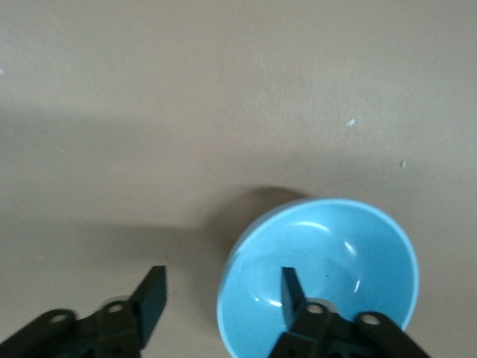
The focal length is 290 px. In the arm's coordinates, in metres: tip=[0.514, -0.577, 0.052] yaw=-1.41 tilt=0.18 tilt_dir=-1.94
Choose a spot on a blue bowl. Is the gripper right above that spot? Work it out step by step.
Blue bowl: at (350, 246)
Going straight down, the gripper lands at: (220, 280)
Offset right in the image ≈ 0.097 m
Offset up in the image ≈ 0.006 m
Image right, in the arm's axes = (cos(yaw), sin(yaw)) = (cos(-1.41), sin(-1.41)) = (0.160, -0.987)
Image up, in the arm's axes = (-sin(yaw), cos(yaw)) = (0.987, 0.160)
Move = offset right * image right + offset up * image up = 0.097 * (0.160, -0.987) + 0.006 * (0.987, 0.160) = (0.021, -0.095) m
Target = tip + move = (0.514, -0.577) + (0.021, -0.095) = (0.535, -0.672) m
Length of the move = sqrt(0.021^2 + (-0.095)^2) = 0.097 m
Lined up (within 0.02 m)? 0.097 >= 0.02, so no
